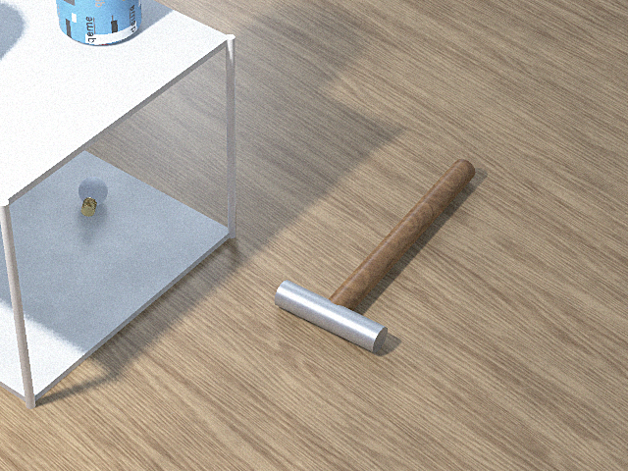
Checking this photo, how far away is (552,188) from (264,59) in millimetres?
373

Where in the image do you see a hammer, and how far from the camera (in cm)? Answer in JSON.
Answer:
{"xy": [374, 268], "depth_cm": 158.6}

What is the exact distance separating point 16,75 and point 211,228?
0.295 metres

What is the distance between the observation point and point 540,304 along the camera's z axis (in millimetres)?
1590

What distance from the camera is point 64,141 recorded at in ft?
4.497

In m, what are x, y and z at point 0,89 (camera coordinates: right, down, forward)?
(-0.270, -0.126, 1.420)

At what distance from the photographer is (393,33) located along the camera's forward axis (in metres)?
1.911

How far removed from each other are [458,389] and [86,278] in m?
0.375

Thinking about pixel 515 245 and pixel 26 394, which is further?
pixel 515 245

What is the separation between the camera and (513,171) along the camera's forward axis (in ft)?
5.693

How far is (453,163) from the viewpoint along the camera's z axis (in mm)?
1713

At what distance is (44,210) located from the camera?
5.446ft

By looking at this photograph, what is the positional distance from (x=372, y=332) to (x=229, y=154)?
8.69 inches

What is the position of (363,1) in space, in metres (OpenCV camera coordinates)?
(0.059, -0.278, 1.957)

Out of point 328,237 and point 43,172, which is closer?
point 43,172

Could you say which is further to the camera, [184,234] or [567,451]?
[184,234]

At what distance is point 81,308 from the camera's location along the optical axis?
1.560m

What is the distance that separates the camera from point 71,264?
1.604m
